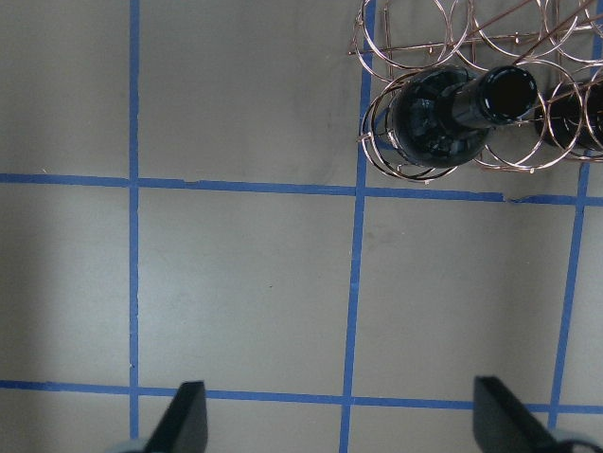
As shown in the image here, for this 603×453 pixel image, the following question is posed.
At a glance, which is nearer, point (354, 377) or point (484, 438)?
point (484, 438)

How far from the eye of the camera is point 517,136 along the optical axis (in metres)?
0.458

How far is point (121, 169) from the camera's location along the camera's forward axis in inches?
18.62

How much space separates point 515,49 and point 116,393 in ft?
1.895

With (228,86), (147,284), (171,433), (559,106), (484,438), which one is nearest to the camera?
(171,433)

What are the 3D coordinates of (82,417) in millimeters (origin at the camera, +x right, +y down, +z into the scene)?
(-255, 223, 514)

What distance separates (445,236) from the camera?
0.475 m

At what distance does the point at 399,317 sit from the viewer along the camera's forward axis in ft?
1.604

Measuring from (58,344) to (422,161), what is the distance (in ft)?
1.474

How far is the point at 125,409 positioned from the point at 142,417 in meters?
0.022

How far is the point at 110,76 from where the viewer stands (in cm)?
46.0

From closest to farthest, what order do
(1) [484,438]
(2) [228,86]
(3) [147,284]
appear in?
1. (1) [484,438]
2. (2) [228,86]
3. (3) [147,284]

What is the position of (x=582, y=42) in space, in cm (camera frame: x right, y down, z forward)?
(29.1, -19.1, 44.4)

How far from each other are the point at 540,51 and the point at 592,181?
149mm

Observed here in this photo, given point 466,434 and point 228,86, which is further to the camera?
point 466,434

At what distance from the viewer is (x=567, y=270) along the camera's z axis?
0.477m

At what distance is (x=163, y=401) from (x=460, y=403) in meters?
0.343

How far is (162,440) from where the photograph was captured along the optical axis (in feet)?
0.364

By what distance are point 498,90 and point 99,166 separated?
0.408 meters

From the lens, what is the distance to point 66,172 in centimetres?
47.5

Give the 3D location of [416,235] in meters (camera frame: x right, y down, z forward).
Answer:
(0.126, 0.010, 0.476)

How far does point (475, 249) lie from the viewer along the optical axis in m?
0.476

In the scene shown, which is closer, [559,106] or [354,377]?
[559,106]
